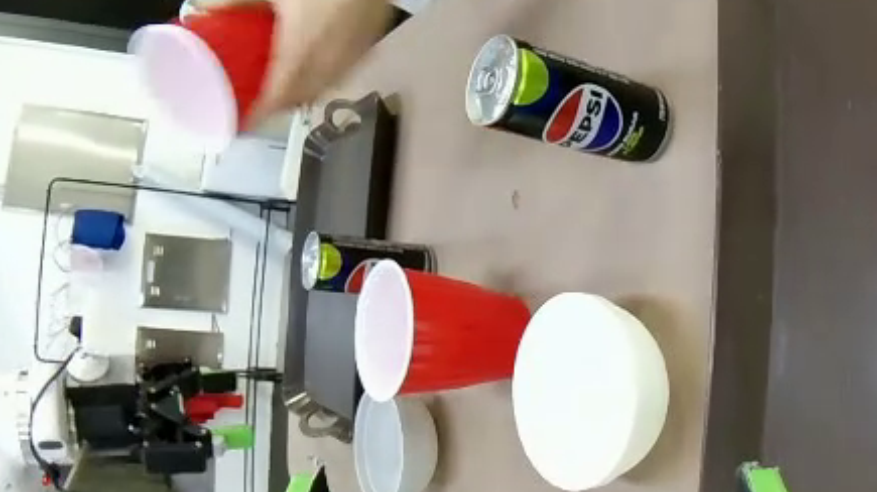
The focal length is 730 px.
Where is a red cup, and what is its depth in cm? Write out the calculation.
Pixel: (430, 331)
Edges: (420, 391), (452, 279)
Apparent size = √((452 - 420)² + (391 - 279)²) = 116 px
Actual size ≈ 7.9 cm
Distance = focal length × actual size / apparent size = 730 × 7.9 / 116 = 49.7 cm
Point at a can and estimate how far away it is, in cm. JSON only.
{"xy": [525, 89], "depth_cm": 36.6}
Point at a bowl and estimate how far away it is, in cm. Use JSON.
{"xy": [390, 470], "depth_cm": 62.2}
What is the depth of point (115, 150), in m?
4.239
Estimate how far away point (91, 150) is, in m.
4.161
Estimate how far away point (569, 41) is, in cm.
52.0
